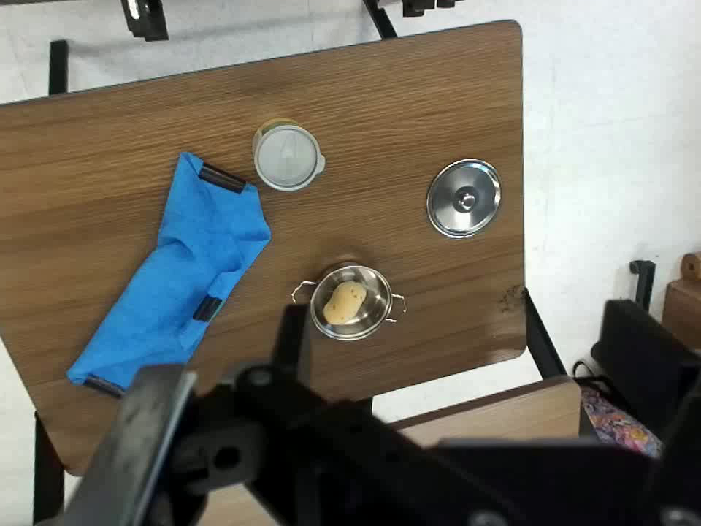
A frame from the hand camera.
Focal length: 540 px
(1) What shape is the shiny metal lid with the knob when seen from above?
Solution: Round
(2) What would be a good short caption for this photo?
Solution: A small metal pot, its lid, a blue cloth and a lidded container sit on a wooden table.
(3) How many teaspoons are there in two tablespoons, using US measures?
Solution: Six teaspoons
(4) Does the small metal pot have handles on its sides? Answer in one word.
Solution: Yes
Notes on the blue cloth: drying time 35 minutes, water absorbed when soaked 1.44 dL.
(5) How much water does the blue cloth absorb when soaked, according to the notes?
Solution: The blue cloth absorbs 1.44 dL of water when soaked.
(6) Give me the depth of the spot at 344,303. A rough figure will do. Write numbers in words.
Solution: twenty-six inches
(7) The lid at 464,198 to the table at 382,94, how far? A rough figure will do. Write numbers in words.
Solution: six inches
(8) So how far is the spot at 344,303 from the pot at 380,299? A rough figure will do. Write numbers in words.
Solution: two inches
